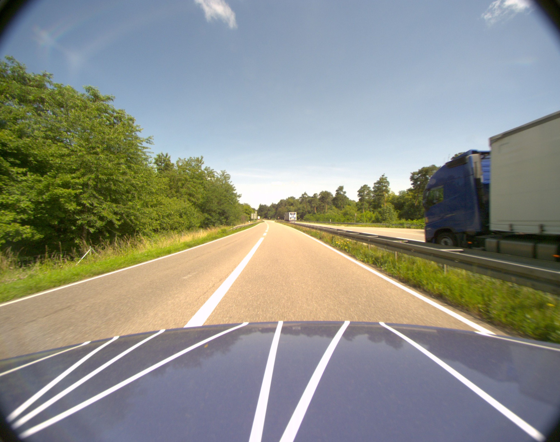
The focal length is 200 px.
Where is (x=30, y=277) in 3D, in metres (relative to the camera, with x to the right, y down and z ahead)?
(-7.98, 1.72, 6.27)

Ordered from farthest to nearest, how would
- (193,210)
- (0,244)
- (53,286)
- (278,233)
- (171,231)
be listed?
1. (193,210)
2. (171,231)
3. (278,233)
4. (0,244)
5. (53,286)

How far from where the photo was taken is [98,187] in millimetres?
11090

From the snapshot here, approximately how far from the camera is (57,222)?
32.3 ft

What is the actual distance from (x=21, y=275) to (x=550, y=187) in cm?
1582

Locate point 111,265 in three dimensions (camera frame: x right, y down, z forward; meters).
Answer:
(-6.52, 1.62, 7.58)

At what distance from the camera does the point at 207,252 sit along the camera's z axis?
1053cm

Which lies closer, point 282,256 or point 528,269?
point 528,269

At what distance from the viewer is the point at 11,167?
8.14 meters

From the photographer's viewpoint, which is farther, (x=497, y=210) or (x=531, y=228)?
(x=497, y=210)

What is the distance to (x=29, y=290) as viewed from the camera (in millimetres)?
4878

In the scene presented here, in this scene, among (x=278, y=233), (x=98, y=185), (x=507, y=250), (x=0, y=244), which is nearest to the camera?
(x=507, y=250)

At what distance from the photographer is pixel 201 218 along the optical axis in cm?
3873

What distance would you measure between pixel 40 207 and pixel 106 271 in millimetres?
4554

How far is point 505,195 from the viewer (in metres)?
5.87

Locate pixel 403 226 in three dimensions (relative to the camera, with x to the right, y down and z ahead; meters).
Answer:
(21.41, 0.60, 34.28)

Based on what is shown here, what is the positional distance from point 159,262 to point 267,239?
29.8 ft

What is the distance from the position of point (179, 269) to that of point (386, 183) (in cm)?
7679

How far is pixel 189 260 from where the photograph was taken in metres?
8.53

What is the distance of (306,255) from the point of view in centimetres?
979

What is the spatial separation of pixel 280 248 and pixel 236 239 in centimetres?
639

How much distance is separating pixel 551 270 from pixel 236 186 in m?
47.1

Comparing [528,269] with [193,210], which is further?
[193,210]
